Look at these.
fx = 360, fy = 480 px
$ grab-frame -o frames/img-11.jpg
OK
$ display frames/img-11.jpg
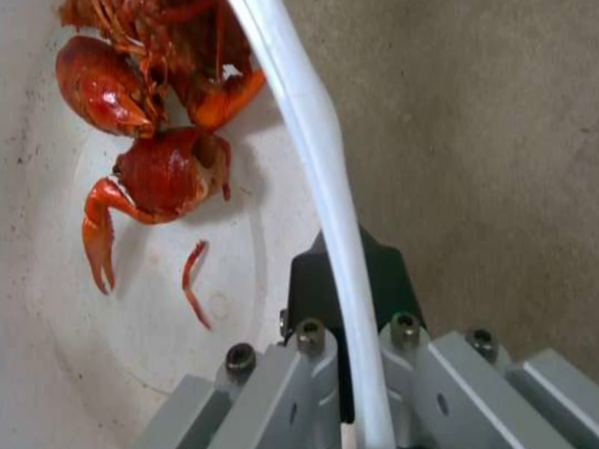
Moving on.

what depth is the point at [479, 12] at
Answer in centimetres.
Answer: roughly 61.4 centimeters
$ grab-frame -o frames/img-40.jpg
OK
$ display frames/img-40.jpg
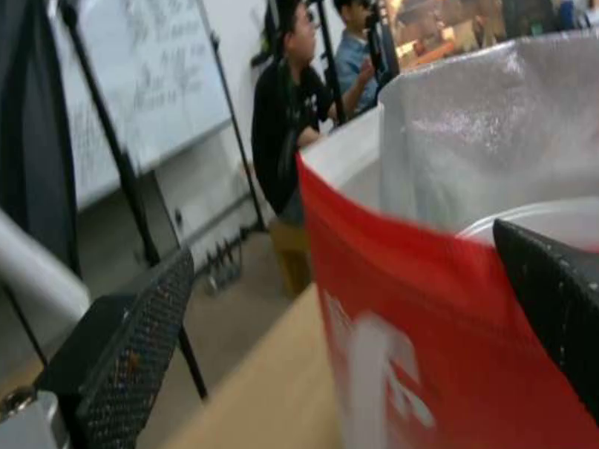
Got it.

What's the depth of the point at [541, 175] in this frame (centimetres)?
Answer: roughly 33.4 centimeters
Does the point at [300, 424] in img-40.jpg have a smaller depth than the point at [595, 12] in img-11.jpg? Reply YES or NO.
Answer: YES
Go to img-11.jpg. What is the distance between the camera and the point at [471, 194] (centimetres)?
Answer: roughly 69.0 centimeters
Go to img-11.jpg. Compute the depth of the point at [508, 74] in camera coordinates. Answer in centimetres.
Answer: roughly 61.5 centimeters
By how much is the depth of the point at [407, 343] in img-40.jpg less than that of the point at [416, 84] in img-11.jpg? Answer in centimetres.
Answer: 50.6 centimeters
